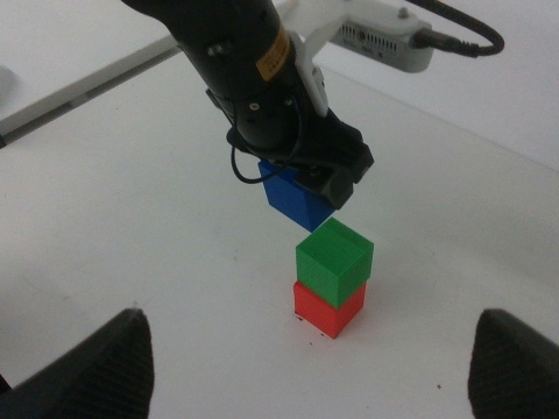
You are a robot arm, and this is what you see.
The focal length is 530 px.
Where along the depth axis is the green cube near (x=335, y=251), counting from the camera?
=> 45.5 cm.
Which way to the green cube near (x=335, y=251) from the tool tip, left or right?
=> Right.
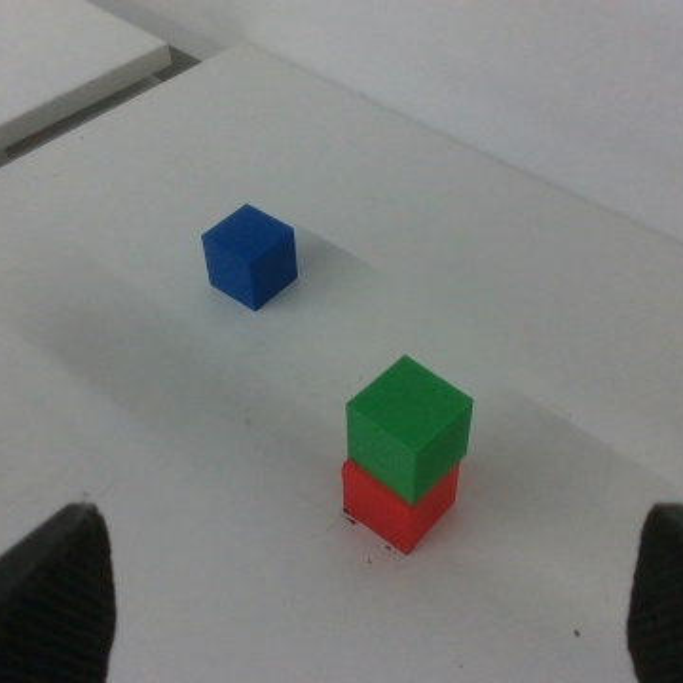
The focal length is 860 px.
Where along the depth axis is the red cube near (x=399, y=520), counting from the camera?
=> 49.8 cm.
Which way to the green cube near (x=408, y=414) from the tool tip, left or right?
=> Right.
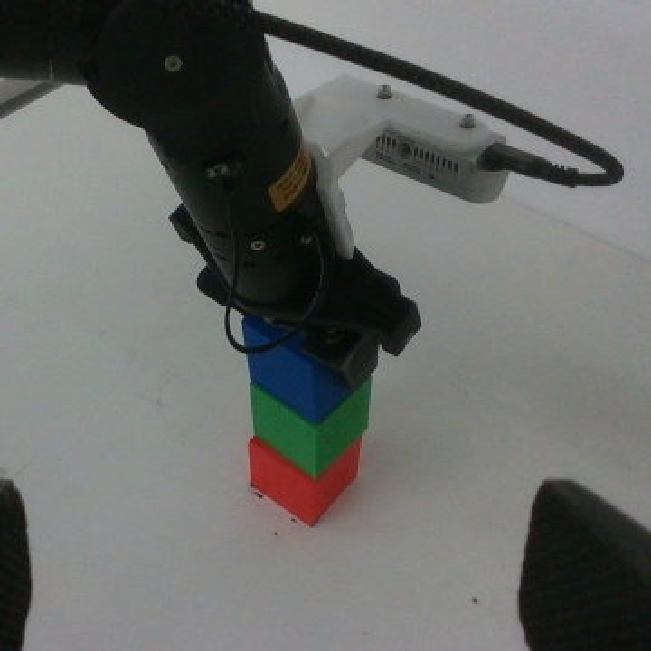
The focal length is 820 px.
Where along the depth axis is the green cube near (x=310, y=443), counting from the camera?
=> 45.4 cm.
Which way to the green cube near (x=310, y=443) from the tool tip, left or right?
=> Right.
